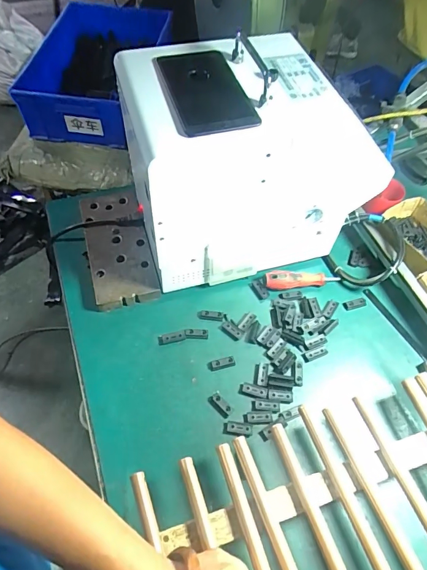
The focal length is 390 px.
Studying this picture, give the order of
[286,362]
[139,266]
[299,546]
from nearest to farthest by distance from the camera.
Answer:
[299,546]
[286,362]
[139,266]

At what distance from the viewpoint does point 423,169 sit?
81.3 centimetres

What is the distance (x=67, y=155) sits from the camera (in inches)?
45.18

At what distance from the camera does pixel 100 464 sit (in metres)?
0.520

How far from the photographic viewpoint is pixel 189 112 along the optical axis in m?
0.465

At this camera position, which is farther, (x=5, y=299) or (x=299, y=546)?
(x=5, y=299)

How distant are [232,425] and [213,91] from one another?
43.1 centimetres

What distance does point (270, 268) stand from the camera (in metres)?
0.666

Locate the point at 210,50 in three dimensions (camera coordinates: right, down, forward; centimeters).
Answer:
(-0.5, -31.5, 52.8)

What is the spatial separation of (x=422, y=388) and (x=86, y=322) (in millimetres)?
498

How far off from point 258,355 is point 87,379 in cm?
25.9

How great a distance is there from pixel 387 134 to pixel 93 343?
0.628 metres

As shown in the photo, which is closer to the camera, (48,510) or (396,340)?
(48,510)

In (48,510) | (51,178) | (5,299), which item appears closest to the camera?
(48,510)

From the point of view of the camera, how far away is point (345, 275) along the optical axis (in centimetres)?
68.1

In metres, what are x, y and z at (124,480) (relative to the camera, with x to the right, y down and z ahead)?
(-0.117, 0.255, 0.514)

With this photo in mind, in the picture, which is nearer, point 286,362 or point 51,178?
point 286,362

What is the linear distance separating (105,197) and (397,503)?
0.667 m

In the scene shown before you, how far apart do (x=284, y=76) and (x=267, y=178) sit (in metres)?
0.133

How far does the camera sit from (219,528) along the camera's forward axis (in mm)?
437

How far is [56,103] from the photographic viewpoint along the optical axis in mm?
1103

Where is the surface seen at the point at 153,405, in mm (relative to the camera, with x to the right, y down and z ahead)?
(-87, 173, 562)

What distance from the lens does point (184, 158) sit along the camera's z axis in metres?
0.447
